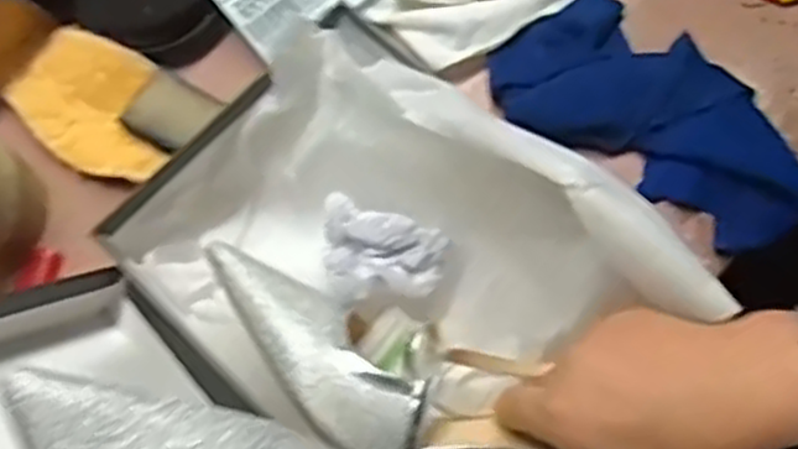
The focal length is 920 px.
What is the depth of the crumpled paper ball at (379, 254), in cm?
48.2
